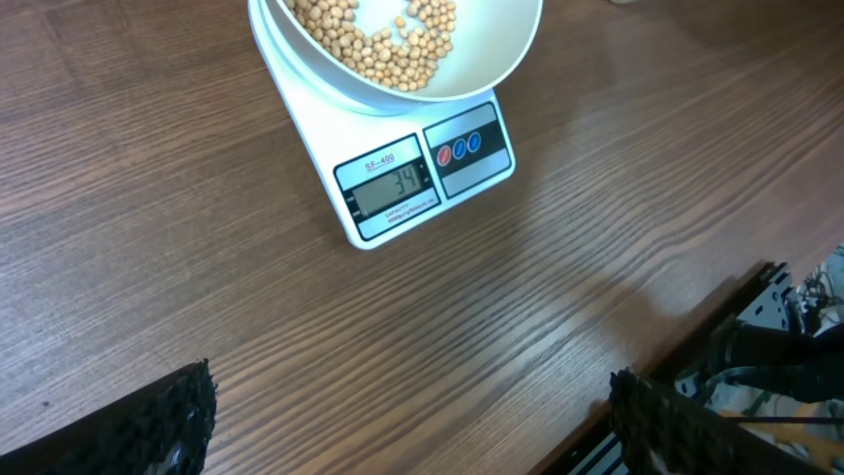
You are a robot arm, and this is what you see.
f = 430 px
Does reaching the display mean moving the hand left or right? Left
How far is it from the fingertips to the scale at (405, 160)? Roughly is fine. 226 mm
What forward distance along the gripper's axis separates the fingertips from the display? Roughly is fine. 217 mm
